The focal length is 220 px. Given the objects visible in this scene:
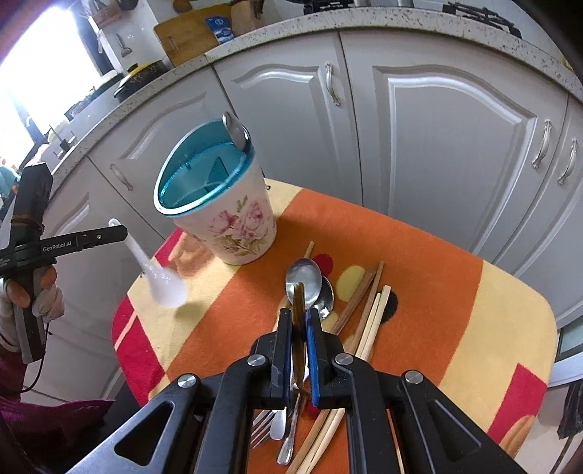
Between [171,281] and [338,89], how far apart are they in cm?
48.8

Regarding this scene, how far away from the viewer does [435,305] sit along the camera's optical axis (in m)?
0.186

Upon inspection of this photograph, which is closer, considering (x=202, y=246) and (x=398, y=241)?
(x=398, y=241)

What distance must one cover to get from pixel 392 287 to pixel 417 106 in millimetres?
361

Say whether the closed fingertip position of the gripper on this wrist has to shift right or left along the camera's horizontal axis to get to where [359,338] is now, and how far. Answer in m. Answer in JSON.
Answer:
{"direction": "right", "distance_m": 0.060}

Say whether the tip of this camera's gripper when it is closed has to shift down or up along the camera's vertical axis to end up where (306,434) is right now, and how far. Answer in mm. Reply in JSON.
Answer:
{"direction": "down", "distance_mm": 121}

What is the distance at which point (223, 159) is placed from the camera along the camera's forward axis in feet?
0.795

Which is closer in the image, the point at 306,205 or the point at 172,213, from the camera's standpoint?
the point at 172,213

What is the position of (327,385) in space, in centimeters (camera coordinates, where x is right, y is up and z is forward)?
(1.2, -4.5, 7.0)

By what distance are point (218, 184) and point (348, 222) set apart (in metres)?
0.160

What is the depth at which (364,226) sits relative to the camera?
0.257 meters

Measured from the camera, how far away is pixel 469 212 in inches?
15.90

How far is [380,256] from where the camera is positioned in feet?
0.758

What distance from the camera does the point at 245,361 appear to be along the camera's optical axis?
7.8cm

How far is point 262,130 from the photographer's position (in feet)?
2.157

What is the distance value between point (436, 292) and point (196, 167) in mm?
305

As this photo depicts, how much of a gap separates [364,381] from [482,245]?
24.02 inches

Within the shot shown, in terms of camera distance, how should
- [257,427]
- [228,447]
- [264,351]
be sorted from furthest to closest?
[257,427]
[264,351]
[228,447]

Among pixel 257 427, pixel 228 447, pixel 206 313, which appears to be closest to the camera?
pixel 228 447

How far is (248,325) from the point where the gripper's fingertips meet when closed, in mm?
118

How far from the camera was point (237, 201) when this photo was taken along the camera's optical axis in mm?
194

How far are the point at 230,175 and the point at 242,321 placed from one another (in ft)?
0.493

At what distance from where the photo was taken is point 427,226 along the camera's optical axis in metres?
0.544

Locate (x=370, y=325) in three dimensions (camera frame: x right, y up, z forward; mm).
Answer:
(72, -62, 194)

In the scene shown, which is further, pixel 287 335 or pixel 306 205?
pixel 306 205

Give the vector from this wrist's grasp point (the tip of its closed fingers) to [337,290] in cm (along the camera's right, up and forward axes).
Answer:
(4.4, 0.4, 9.6)

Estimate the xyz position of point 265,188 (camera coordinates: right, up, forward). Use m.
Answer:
(-0.031, 0.077, 0.237)
